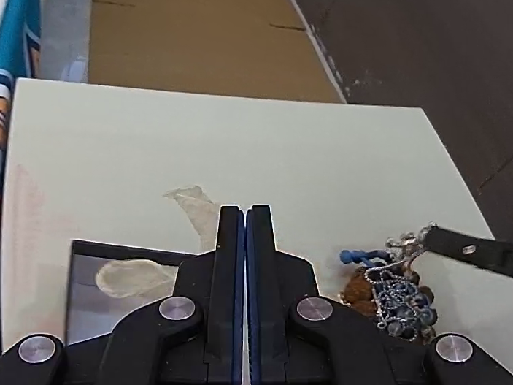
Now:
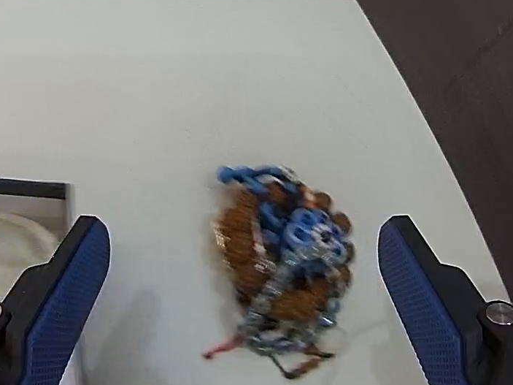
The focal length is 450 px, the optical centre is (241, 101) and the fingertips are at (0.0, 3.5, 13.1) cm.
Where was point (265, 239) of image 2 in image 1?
[382, 305]
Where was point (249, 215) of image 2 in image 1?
[368, 287]
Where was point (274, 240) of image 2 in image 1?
[387, 306]
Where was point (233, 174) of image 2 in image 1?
[351, 256]
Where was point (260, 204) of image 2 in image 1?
[374, 280]
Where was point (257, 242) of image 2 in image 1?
[378, 307]
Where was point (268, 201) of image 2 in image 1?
[379, 277]
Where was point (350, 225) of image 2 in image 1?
[433, 295]
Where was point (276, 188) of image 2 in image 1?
[384, 268]
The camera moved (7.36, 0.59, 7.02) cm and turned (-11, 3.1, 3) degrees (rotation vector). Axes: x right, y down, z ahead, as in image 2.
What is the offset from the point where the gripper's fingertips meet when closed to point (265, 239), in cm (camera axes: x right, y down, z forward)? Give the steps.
Match in image 1: (382, 305)
Lens distortion: too large to triangulate
Estimated depth ≈ 24.0 cm
Right of the camera ≈ 1.3 cm
Down from the camera ≈ 7.6 cm
From the fingertips = (right, down, depth) - fingertips = (1.3, 7.6, 24.0) - (0.0, 3.5, 13.1) = (1.3, 4.1, 10.9) cm
If I closed now, would that point be between the fingertips? no
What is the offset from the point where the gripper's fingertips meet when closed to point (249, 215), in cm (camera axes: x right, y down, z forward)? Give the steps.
Match in image 1: (368, 287)
Lens distortion: too large to triangulate
Estimated depth ≈ 24.3 cm
Right of the camera = (x - centre x) * depth / focal length = (249 - 241) * 24.3 / 450 = 0.4 cm
Down from the camera = (y - centre y) * depth / focal length = (215 - 101) * 24.3 / 450 = 6.2 cm
From the fingertips = (right, down, depth) - fingertips = (0.4, 6.2, 24.3) - (0.0, 3.5, 13.1) = (0.4, 2.7, 11.2) cm
If I closed now, would that point be between the fingertips? no
